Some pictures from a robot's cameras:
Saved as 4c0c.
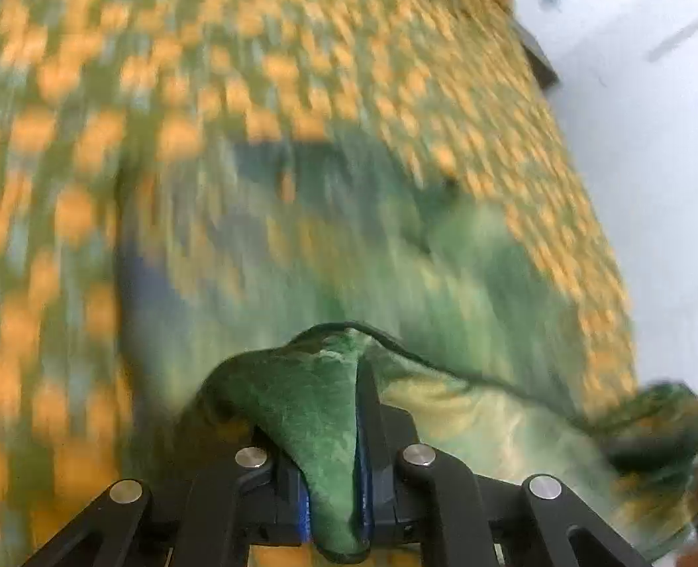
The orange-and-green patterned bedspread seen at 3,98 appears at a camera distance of 23cm.
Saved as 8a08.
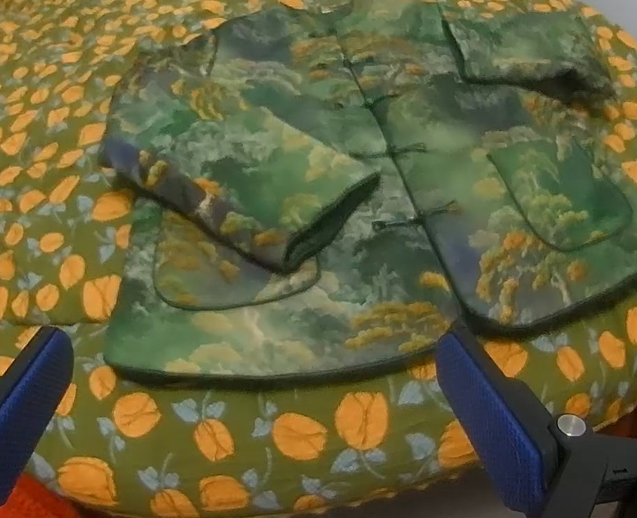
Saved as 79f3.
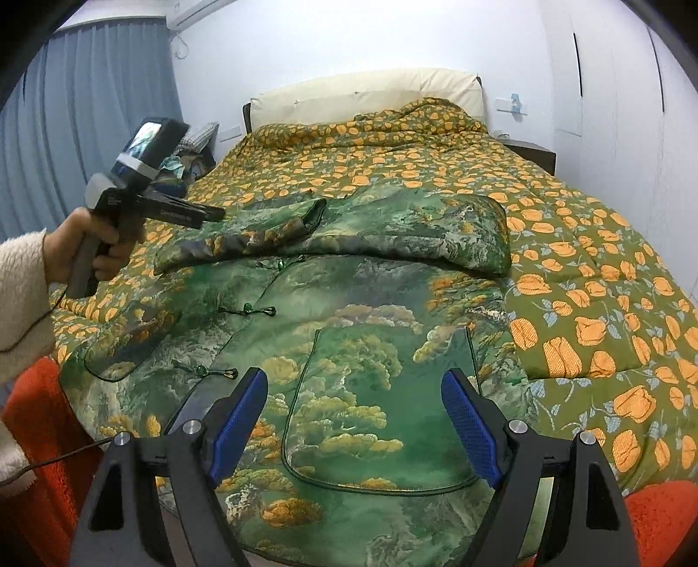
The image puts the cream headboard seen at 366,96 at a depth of 144cm.
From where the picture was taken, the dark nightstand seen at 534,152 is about 128cm away.
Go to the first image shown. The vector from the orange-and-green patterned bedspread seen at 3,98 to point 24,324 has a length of 21cm.
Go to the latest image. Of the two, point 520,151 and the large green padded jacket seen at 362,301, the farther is point 520,151.
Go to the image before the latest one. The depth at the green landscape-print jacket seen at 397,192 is 42cm.
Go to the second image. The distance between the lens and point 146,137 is 41cm.
